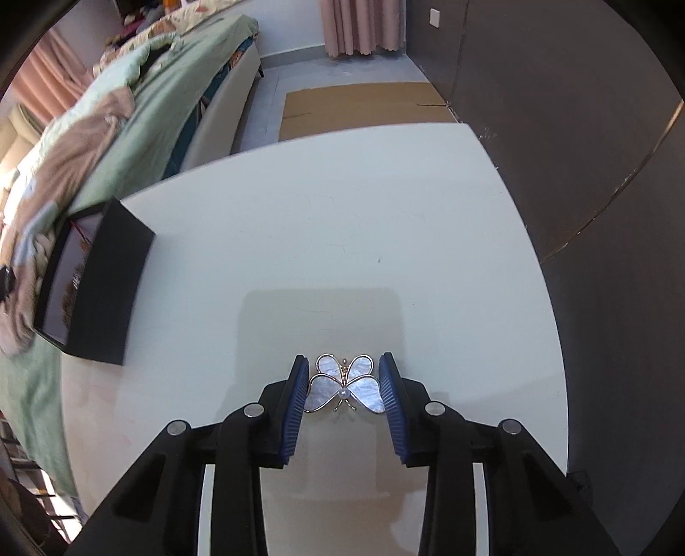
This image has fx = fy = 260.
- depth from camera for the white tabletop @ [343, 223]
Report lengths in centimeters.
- About 16.3cm.
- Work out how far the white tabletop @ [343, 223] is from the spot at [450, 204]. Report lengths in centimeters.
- That's roughly 7.3cm.
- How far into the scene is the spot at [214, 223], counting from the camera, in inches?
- Depth: 7.0in.
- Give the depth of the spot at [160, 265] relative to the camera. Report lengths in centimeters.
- 17.2cm.
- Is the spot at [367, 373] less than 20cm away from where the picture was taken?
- Yes
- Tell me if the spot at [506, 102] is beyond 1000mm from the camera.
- No
